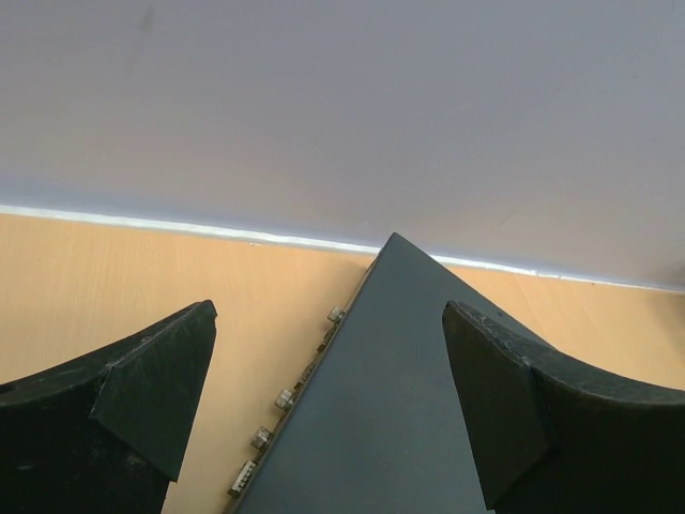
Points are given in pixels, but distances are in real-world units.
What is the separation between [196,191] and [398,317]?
151 mm

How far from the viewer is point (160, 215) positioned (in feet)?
0.895

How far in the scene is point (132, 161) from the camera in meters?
0.238

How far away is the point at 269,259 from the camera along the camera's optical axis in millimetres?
296

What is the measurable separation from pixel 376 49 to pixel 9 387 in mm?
214

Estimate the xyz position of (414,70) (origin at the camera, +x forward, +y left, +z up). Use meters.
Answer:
(0.237, -0.039, 0.109)

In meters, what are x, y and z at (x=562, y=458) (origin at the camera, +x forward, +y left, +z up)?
(0.070, -0.037, -0.033)

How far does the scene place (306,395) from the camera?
203 millimetres

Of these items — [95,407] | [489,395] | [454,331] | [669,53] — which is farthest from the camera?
[669,53]

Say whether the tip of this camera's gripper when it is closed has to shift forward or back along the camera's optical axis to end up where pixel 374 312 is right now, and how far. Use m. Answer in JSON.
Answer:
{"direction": "forward", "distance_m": 0.103}

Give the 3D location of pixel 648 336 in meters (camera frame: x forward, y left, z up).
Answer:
(0.485, -0.354, -0.086)

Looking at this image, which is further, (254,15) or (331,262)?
(331,262)

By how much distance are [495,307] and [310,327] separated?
0.452 feet

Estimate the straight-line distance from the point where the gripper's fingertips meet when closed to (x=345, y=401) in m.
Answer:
0.081

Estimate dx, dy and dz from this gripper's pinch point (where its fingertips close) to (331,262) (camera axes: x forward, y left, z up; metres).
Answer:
(0.173, 0.005, 0.016)

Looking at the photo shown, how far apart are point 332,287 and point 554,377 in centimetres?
23.5

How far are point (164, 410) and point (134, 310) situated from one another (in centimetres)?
14.0

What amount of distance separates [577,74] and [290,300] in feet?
0.772

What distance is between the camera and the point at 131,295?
23.5 centimetres

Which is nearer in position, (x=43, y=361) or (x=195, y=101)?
(x=43, y=361)

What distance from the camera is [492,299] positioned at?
0.391m

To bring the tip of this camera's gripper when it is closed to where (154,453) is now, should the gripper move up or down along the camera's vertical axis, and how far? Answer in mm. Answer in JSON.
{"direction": "down", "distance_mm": 32}

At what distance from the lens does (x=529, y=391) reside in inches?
3.24

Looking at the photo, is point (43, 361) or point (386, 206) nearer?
point (43, 361)

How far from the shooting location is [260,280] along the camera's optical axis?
28.2cm

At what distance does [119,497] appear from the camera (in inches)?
3.49

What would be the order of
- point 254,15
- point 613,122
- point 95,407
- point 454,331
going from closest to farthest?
point 95,407
point 454,331
point 254,15
point 613,122
